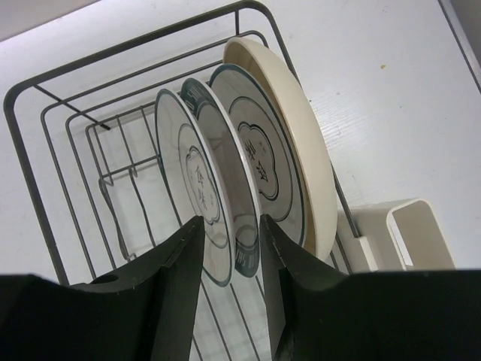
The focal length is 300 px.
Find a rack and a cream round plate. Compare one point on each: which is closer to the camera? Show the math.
Rack: pixel (113, 125), depth ≈ 36.7 cm
Cream round plate: pixel (244, 53), depth ≈ 20.3 cm
Comparison: 20.3 < 36.7
Answer: cream round plate
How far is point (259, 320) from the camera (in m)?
0.35
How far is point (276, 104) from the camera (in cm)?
17.2
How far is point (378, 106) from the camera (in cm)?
36.4
